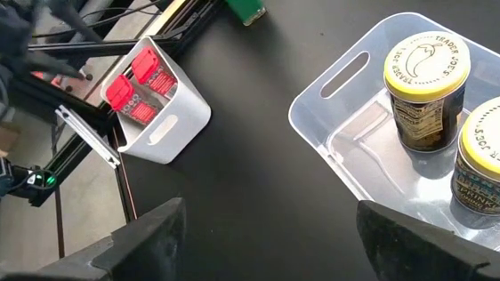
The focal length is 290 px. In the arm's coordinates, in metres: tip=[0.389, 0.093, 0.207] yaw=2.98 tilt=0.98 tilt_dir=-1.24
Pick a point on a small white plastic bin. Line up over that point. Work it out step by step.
Small white plastic bin: at (157, 141)
Spot straight below the gripper: (386, 266)
Error right in the picture ≈ -0.248 m
Error up in the picture ≈ 0.172 m
Picture right, in the arm's axes = (cos(yaw), sin(yaw)) = (cos(2.98), sin(2.98)) = (-0.987, 0.161)
Picture up, in the arm's axes = (-sin(yaw), cos(yaw)) = (-0.161, -0.987)
Move = error right * picture right + error up * picture up = -0.248 * (-0.987, 0.161) + 0.172 * (-0.161, -0.987) = (0.217, -0.210) m
Goal = tip + move = (0.389, 0.093) + (0.217, -0.210) = (0.606, -0.117) m
Length of the move = sqrt(0.217^2 + (-0.210)^2) = 0.302 m
Already lined up (within 0.02 m)? 0.302 >= 0.02, so no
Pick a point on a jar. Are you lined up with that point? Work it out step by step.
Jar: at (426, 62)
Spot straight below the gripper: (386, 266)
Error right in the picture ≈ 0.070 m
Error up in the picture ≈ 0.110 m
Picture right, in the arm's axes = (cos(yaw), sin(yaw)) = (cos(2.98), sin(2.98)) = (-0.987, 0.161)
Picture up, in the arm's axes = (-sin(yaw), cos(yaw)) = (-0.161, -0.987)
Move = error right * picture right + error up * picture up = 0.070 * (-0.987, 0.161) + 0.110 * (-0.161, -0.987) = (-0.087, -0.097) m
Goal = tip + move = (0.389, 0.093) + (-0.087, -0.097) = (0.302, -0.004) m
Length of the move = sqrt((-0.087)^2 + (-0.097)^2) = 0.130 m
Lined up (within 0.02 m)? 0.130 >= 0.02, so no
